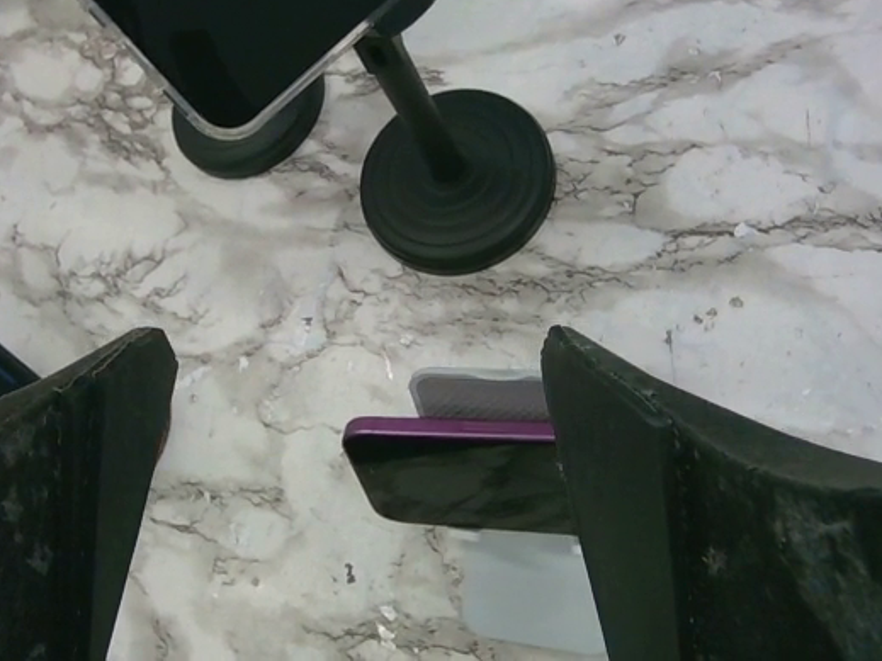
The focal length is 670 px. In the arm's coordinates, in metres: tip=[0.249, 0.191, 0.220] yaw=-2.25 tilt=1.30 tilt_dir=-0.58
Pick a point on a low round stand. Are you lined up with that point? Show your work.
Low round stand: at (459, 175)
Going straight down, the gripper lands at: (455, 418)
Offset right in the picture ≈ -0.011 m
Offset up in the picture ≈ 0.148 m
Picture right, in the arm's axes = (cos(yaw), sin(yaw)) = (cos(-2.25), sin(-2.25)) = (-0.628, -0.778)
Picture up, in the arm's axes = (-sin(yaw), cos(yaw)) = (0.778, -0.628)
Move = offset right × picture right + offset up × picture up = -0.011 × (-0.628, -0.778) + 0.148 × (0.778, -0.628) = (0.122, -0.084) m
Goal = tip + move = (0.249, 0.191) + (0.122, -0.084) = (0.371, 0.107) m
Distance to move = √(0.122² + (-0.084)²) = 0.148 m
Lined up (within 0.02 m)? 0.148 ≥ 0.02, so no
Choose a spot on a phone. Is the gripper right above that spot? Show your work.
Phone: at (478, 474)
Going straight down, the gripper lands at: (455, 418)
Offset right in the picture ≈ 0.002 m
Offset up in the picture ≈ -0.017 m
Picture right, in the arm's axes = (cos(yaw), sin(yaw)) = (cos(-2.25), sin(-2.25)) = (-0.628, -0.778)
Picture up, in the arm's axes = (-sin(yaw), cos(yaw)) = (0.778, -0.628)
Move = offset right × picture right + offset up × picture up = 0.002 × (-0.628, -0.778) + (-0.017) × (0.778, -0.628) = (-0.014, 0.009) m
Goal = tip + move = (0.249, 0.191) + (-0.014, 0.009) = (0.235, 0.200) m
Distance to move = √((-0.014)² + 0.009²) = 0.017 m
Lined up (within 0.02 m)? 0.017 < 0.02, so yes
